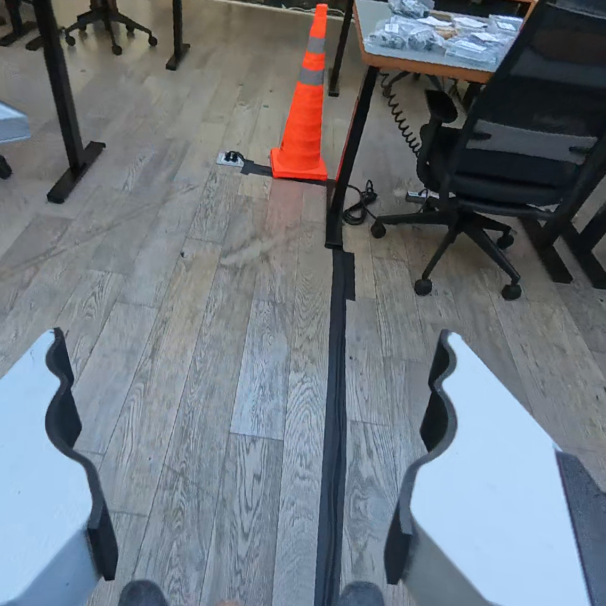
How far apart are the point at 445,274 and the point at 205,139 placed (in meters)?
1.582

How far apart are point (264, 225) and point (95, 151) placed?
39.62 inches

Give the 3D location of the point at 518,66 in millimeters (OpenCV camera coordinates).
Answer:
(607, -665, 1438)

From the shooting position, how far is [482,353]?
1.692 m

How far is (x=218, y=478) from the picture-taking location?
1.115m

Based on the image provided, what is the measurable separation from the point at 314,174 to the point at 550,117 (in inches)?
44.06

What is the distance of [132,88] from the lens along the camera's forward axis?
2.982 metres

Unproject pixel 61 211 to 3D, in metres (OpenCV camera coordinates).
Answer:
(-1.087, -0.398, 1.869)

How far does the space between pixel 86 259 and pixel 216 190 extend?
2.618 feet

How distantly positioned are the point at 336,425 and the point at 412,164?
1.988 m

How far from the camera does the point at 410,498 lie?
7.2cm

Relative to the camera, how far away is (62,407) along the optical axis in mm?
88

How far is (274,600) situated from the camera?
92.3cm

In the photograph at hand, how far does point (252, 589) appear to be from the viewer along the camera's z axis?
930mm

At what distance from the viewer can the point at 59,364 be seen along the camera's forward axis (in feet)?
0.332

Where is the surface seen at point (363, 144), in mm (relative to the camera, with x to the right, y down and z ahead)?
(350, -964, 2926)

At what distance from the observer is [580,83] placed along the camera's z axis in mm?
1484
